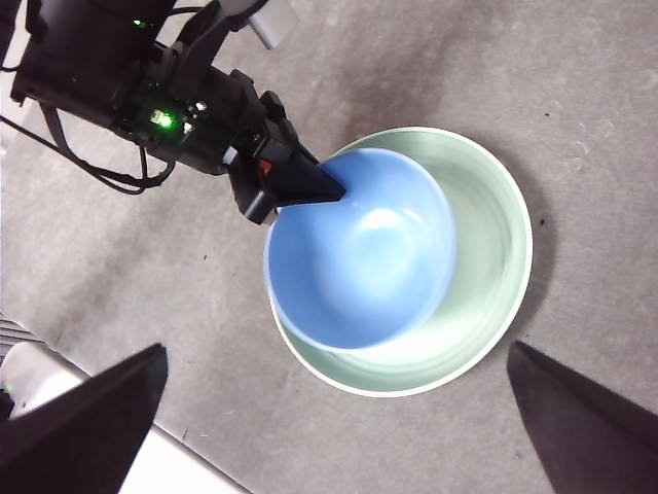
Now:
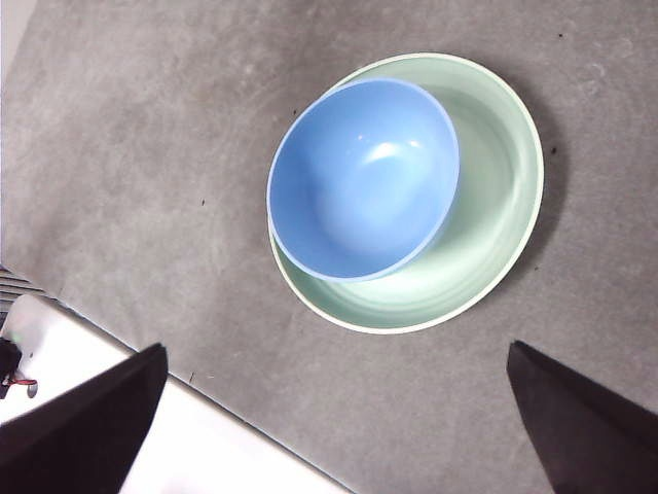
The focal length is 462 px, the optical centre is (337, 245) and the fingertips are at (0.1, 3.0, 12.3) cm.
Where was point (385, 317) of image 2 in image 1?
[379, 379]
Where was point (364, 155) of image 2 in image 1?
[361, 224]
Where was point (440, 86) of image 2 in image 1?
[435, 158]
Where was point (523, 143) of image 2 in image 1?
[513, 215]
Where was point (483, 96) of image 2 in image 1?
[475, 168]
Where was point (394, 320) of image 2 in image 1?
[389, 383]
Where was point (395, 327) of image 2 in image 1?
[389, 390]
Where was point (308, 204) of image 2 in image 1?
[307, 271]
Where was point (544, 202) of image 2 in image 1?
[533, 271]
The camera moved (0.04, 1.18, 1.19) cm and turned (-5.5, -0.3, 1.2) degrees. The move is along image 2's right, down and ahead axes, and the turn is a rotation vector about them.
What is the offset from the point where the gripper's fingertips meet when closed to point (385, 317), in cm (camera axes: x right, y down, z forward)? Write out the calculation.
In image 1: (379, 379)
Lens distortion: small
Without the rotation = (379, 379) rotated by (5.5, 0.3, -1.2) degrees = (383, 331)
Parallax in y = 331 - 317 = 14 px
Pixels from centre = 331 - 245 = 86 px
Depth = (focal length × move down - pixels from centre × move ahead) / parallax = (462 × 1.18 - 86 × 1.19) / 14 = (545.16 - 102.34) / 14 = 442.82 / 14 = 31.6 cm
Right of the camera = (x - centre x) × depth / focal length = (385 - 337) × 31.6 / 462 = 3.3 cm
Down from the camera = (y - centre y) × depth / focal length = (317 - 245) × 31.6 / 462 = 4.9 cm
From the fingertips = (right, down, depth) - fingertips = (3.3, 4.9, 31.6) - (0.1, 3.0, 12.3) = (3.2, 1.9, 19.3) cm
Between the fingers? no
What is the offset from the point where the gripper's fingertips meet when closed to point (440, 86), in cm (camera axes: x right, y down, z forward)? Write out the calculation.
In image 1: (435, 158)
Lens distortion: small, but there's too little parallax to triangulate reliably
Estimated depth ≈ 33.5 cm
Right of the camera = (x - centre x) × depth / focal length = (440 - 337) × 33.5 / 462 = 7.5 cm
Down from the camera = (y - centre y) × depth / focal length = (86 - 245) × 33.5 / 462 = -11.5 cm
From the fingertips = (right, down, depth) - fingertips = (7.5, -11.5, 33.5) - (0.1, 3.0, 12.3) = (7.4, -14.5, 21.2) cm
Between the fingers? no
